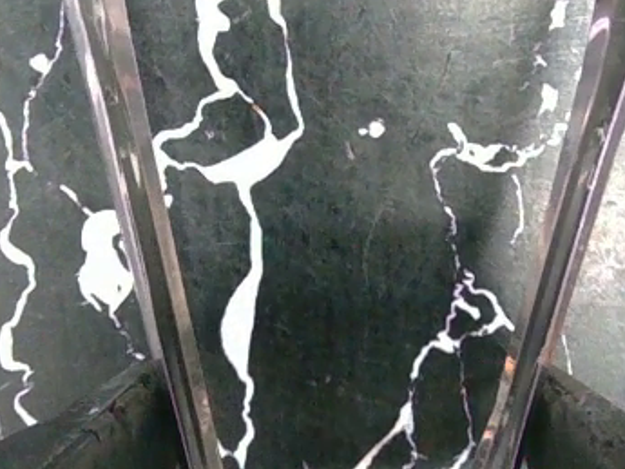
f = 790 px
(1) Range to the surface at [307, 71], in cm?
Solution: Roughly 14.3 centimetres from the viewpoint.
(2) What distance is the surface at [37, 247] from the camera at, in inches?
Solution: Depth: 6.1 inches.
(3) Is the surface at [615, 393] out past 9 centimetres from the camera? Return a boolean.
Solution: true
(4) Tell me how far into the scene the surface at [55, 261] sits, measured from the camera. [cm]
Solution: The surface at [55, 261] sits about 15.6 centimetres away.
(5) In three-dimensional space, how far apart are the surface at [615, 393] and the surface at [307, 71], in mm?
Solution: My estimate is 90 millimetres.
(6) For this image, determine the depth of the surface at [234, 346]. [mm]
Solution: I'd say 159 millimetres.
